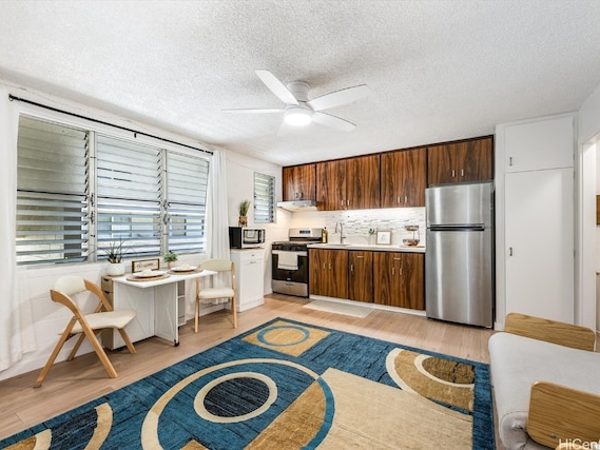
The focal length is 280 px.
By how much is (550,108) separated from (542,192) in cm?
90

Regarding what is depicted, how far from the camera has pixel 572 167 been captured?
2947mm

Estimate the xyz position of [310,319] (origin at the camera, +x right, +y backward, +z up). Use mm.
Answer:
(147, -3732, -1282)

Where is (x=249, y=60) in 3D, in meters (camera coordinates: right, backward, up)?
(-0.37, -2.03, 1.20)

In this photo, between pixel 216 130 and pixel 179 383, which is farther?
pixel 216 130

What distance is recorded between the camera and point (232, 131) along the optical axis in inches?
140

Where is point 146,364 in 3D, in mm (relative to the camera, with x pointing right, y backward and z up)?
(-1410, -2582, -1278)

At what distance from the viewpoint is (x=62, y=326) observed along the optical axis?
270cm

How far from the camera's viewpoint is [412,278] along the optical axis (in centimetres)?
393

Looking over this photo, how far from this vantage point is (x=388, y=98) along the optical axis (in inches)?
102

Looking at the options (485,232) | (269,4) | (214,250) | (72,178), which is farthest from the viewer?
(214,250)

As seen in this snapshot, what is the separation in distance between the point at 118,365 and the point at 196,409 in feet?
3.74

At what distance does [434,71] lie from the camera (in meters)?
2.13

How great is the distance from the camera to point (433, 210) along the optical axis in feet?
12.1

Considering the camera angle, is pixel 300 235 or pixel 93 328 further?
pixel 300 235

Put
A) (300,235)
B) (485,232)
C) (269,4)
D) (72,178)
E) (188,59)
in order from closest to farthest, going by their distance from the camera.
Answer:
(269,4) → (188,59) → (72,178) → (485,232) → (300,235)

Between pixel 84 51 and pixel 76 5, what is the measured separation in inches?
19.1

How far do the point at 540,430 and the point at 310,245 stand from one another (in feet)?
12.8

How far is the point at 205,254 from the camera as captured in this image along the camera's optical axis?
13.3ft

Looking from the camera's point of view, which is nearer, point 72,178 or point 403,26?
point 403,26

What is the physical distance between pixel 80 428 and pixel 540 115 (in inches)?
194

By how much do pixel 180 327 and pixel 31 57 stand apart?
9.66 feet

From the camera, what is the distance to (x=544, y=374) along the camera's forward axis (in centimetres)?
145
